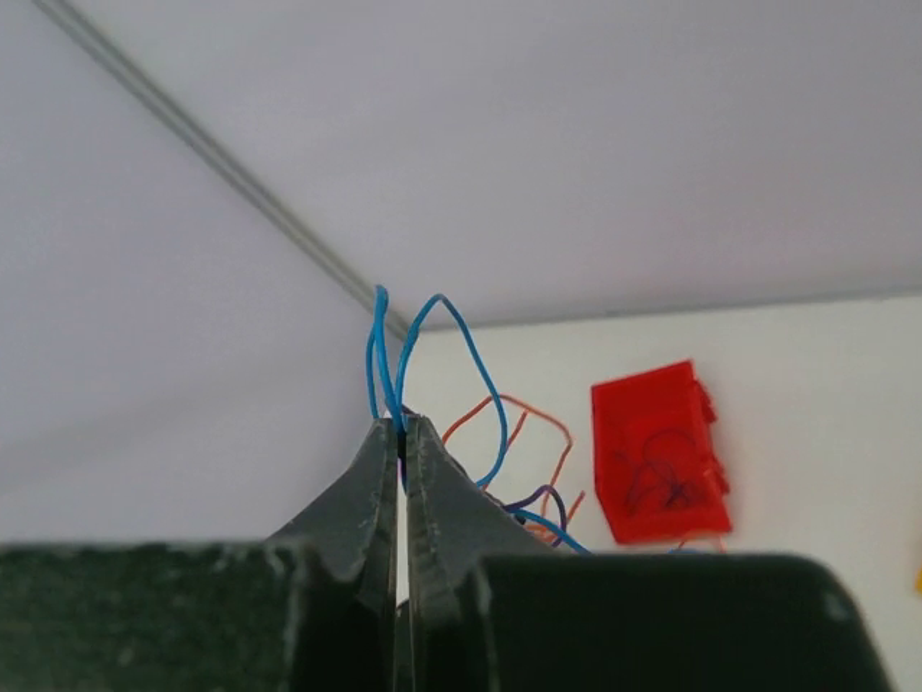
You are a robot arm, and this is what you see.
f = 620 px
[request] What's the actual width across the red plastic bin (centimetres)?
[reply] 12.1
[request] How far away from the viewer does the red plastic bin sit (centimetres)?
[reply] 70.8
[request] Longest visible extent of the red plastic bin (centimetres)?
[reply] 18.2
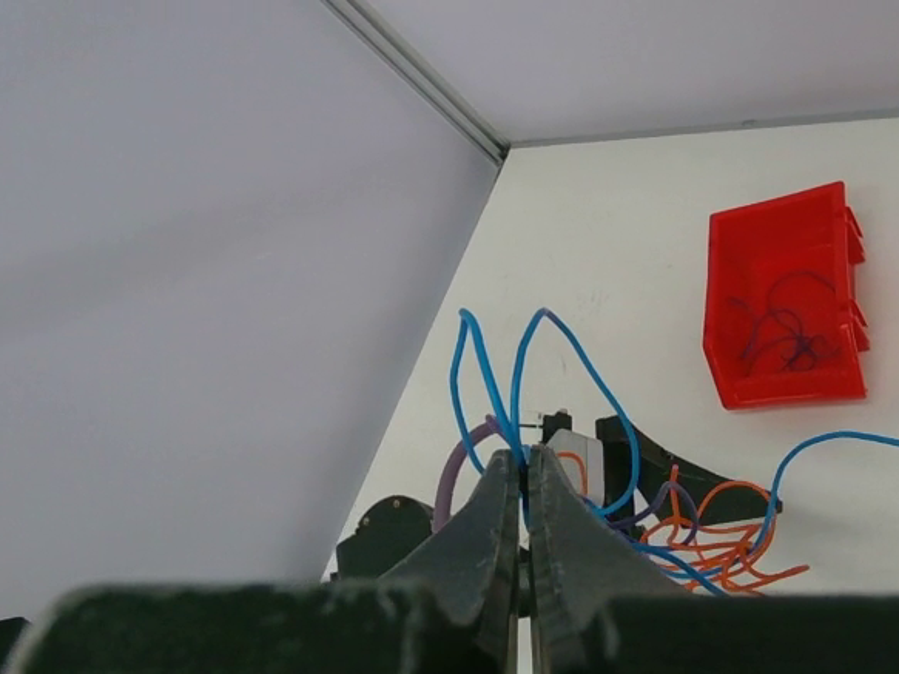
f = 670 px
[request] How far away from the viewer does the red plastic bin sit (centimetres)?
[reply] 61.7
